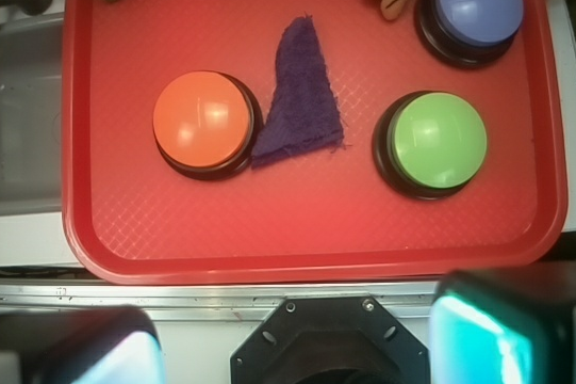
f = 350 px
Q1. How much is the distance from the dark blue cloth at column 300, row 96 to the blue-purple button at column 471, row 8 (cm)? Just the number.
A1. 15

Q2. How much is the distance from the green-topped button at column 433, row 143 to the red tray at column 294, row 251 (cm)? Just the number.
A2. 14

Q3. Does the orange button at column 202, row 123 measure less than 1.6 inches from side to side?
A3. No

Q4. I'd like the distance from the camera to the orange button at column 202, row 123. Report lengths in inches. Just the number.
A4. 10

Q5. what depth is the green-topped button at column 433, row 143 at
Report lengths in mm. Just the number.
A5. 261

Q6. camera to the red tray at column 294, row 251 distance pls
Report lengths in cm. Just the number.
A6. 29

